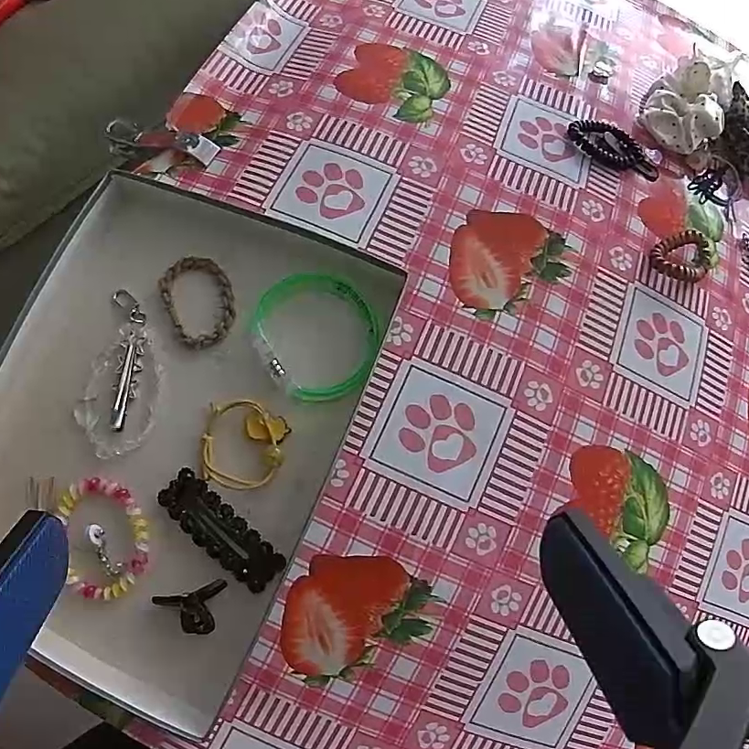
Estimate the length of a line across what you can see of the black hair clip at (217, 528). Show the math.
True span ≈ 7.9 cm
Endpoints: (170, 483), (271, 579)
Span in pixels = √((271 - 170)² + (579 - 483)²) = 139 px
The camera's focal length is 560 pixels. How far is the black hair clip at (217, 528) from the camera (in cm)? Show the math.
Distance = focal length × true span / span in pixels = 560 × 7.9 / 139 = 31.8 cm
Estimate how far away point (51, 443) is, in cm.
32.5
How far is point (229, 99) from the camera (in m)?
0.408
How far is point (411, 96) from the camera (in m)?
0.397
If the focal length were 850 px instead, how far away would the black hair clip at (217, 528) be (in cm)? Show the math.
Distance = focal length × true span / span in pixels = 850 × 7.9 / 139 = 48.3 cm
